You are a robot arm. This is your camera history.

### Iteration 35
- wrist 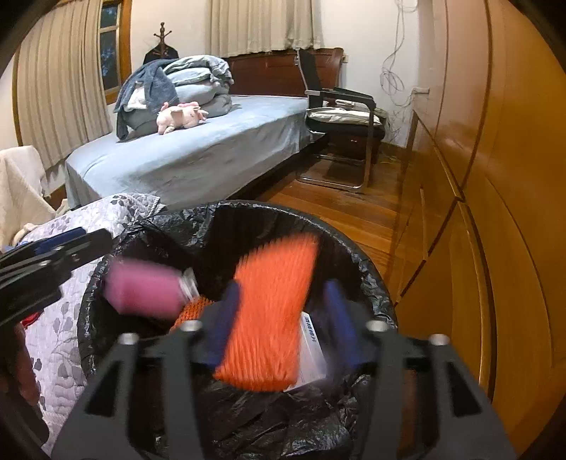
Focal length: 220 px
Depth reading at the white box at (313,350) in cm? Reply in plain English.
The distance from the camera to the white box at (313,350) comes out to 23.2 cm.

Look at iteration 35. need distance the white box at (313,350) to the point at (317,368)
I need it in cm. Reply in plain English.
The straight-line distance between the white box at (313,350) and the point at (317,368) is 2.6 cm.

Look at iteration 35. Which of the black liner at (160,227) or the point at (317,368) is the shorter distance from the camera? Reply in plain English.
Comparing the black liner at (160,227) with the point at (317,368), the nearer to the camera is the point at (317,368).


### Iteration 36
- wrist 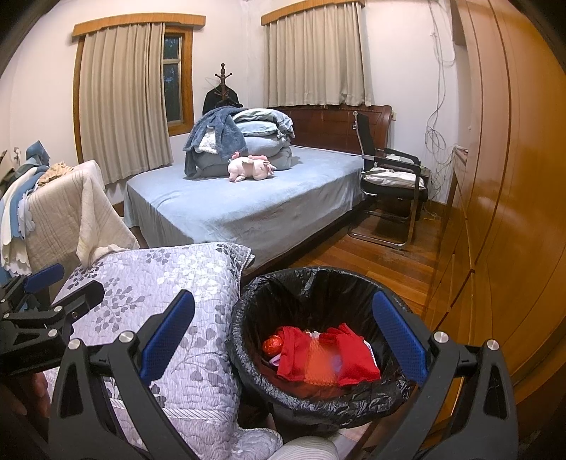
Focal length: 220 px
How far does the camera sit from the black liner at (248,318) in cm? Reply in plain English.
Looking through the camera, the black liner at (248,318) is about 36.4 cm away.

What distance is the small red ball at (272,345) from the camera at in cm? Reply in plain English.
The distance from the camera to the small red ball at (272,345) comes out to 40.4 cm.

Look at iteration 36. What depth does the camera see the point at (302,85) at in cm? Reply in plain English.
Relative to the camera, the point at (302,85) sits at a depth of 225.2 cm.

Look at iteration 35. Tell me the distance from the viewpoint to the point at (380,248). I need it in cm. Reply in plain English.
From the lens, the point at (380,248) is about 98.1 cm away.

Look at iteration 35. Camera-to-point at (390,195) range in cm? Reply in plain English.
The estimated depth of the point at (390,195) from the camera is 135.9 cm.

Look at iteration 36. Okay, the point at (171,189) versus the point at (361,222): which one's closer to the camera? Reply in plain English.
From the camera's viewpoint, the closer of the point at (171,189) and the point at (361,222) is the point at (171,189).

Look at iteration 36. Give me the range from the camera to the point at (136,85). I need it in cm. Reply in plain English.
The range from the camera to the point at (136,85) is 164.0 cm.

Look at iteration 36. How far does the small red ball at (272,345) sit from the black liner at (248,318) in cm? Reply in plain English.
The segment joining the black liner at (248,318) and the small red ball at (272,345) has a length of 9.7 cm.

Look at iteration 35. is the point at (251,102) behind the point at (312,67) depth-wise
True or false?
True.

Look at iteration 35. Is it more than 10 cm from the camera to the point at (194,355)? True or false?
False.

